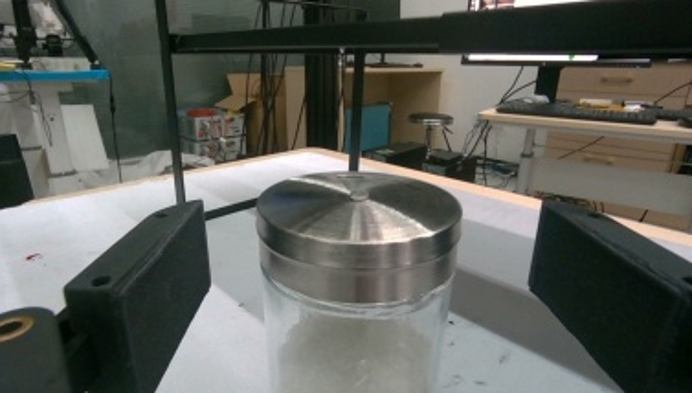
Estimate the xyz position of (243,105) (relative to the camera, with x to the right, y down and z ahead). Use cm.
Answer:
(-88.7, -78.3, 341.5)

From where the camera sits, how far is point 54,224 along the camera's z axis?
419 millimetres

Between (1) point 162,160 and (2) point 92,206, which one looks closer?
(2) point 92,206

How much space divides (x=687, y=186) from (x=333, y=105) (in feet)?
4.050

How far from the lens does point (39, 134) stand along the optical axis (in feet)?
6.002

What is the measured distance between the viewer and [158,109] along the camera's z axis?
338.0 centimetres

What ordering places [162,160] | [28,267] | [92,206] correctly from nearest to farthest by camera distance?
[28,267], [92,206], [162,160]

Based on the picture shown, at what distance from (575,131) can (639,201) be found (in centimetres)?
50.8

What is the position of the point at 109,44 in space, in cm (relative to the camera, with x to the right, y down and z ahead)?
(-183.5, -117.4, 301.4)

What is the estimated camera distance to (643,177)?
1467mm

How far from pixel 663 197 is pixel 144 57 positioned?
3480 millimetres

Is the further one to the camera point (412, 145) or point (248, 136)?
point (248, 136)

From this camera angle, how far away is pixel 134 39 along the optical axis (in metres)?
3.130

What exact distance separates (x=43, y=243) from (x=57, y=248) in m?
0.024

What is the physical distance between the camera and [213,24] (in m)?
3.449

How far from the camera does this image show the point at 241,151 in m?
3.356

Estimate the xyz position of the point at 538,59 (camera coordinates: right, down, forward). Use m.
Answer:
(0.706, -0.502, 1.488)

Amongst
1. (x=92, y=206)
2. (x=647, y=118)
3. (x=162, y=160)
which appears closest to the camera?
(x=92, y=206)

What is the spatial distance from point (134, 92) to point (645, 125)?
133.16 inches

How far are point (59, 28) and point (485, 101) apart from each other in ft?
8.388

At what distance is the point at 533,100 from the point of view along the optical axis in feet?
5.113

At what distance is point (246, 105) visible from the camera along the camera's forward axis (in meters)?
3.388

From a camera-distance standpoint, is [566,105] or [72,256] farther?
[566,105]
